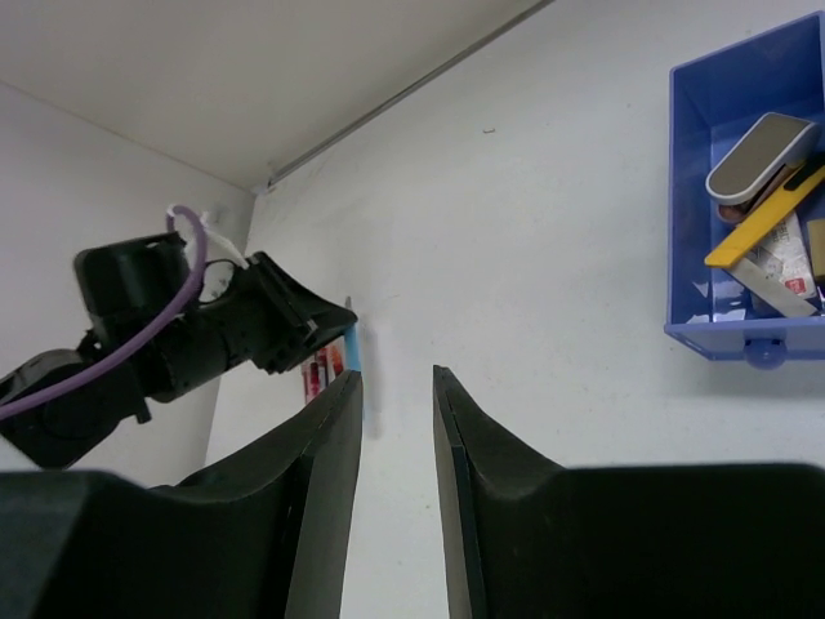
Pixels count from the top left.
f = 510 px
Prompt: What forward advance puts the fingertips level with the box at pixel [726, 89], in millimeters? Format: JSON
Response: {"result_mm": 220}

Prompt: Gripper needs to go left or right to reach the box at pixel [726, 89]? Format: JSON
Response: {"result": "right"}

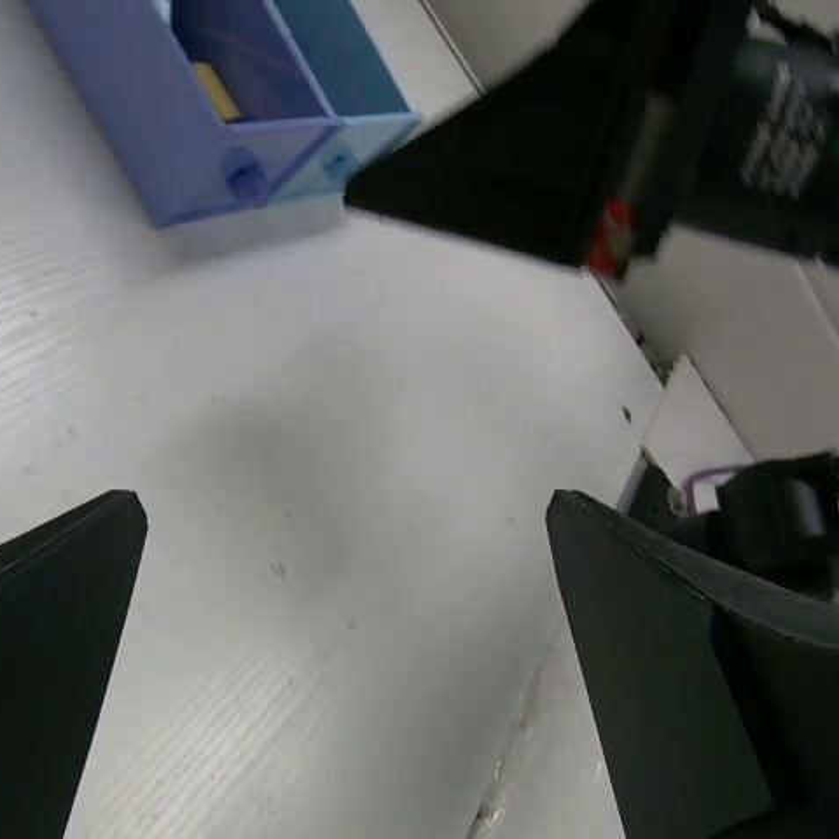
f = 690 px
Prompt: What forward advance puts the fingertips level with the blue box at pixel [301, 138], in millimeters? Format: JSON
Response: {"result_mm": 228}

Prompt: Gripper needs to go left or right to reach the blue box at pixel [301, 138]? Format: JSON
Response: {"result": "left"}

